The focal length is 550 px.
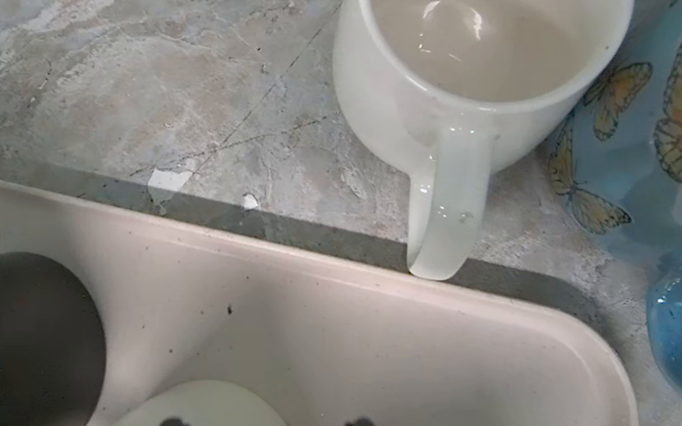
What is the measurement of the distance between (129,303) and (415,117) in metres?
0.145

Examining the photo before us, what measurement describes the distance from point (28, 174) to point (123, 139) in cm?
4.9

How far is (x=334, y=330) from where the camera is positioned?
0.240 metres

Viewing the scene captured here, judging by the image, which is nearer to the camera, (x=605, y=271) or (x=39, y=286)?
(x=39, y=286)

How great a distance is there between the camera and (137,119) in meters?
0.250

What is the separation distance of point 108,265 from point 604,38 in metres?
0.205

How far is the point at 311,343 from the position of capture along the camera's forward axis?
0.787ft

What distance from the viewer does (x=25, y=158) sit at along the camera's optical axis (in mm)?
246

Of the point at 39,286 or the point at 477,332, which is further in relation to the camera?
the point at 477,332

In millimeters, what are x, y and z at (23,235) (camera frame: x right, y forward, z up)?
(-145, 240, -10)

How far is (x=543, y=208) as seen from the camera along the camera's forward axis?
252 millimetres

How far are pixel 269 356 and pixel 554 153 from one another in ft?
0.456

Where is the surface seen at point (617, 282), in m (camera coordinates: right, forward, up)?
(0.109, 0.250, -0.024)

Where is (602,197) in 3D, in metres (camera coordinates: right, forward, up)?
(0.089, 0.211, 0.007)

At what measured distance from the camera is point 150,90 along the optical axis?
25.1 centimetres

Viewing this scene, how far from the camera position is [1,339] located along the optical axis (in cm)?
17.7

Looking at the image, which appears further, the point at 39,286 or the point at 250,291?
the point at 250,291

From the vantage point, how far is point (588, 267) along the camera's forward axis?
0.250 m

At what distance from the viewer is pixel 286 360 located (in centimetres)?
23.9

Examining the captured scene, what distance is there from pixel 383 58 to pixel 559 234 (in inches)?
4.86

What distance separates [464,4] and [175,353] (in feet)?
0.638
